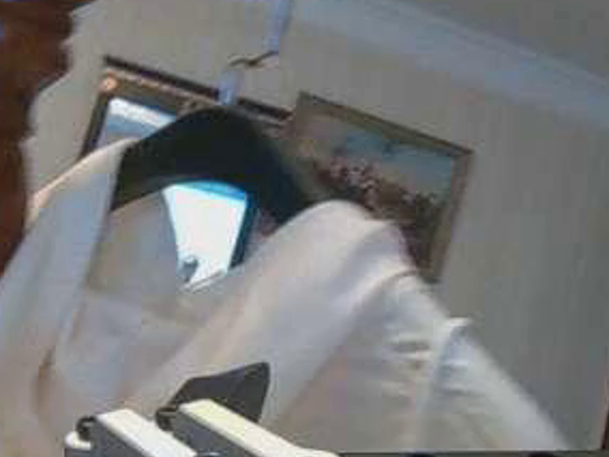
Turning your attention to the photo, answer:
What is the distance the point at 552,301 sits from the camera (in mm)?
3723

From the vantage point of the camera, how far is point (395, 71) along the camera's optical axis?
3.608 metres

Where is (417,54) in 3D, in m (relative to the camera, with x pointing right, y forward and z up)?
(0.492, 3.628, 0.757)

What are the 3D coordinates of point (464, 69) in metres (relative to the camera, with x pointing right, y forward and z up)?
(0.709, 3.669, 0.703)

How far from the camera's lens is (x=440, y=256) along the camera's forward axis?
3.634 meters

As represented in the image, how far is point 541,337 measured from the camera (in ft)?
12.175

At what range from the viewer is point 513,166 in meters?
3.707

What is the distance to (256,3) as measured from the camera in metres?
3.468

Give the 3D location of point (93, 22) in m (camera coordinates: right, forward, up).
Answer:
(-0.804, 3.357, 0.797)

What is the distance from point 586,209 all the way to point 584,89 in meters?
0.560

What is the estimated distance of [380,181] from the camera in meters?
3.584

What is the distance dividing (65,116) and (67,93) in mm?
91

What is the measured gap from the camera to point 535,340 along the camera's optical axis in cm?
370.5

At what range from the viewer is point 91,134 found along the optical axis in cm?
329.5

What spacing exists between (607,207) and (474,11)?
1.130 m
